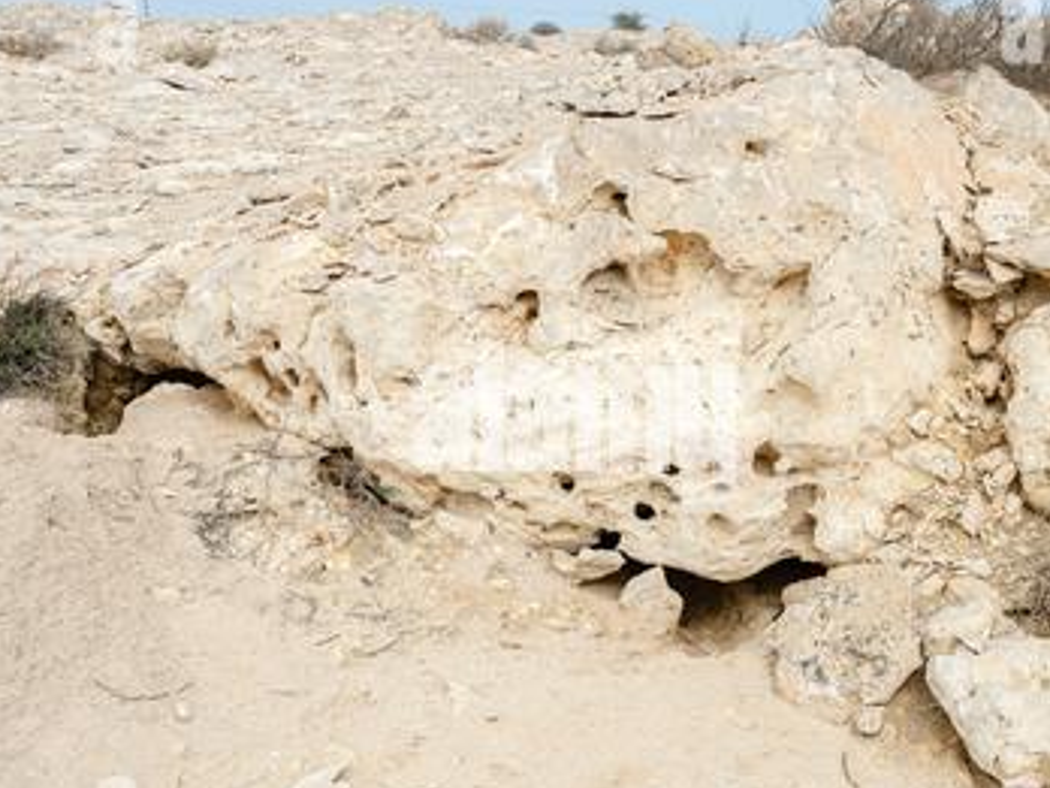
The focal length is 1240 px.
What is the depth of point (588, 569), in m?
4.184
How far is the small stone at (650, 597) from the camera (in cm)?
405.9
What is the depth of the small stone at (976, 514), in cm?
405.1
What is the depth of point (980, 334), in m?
4.348
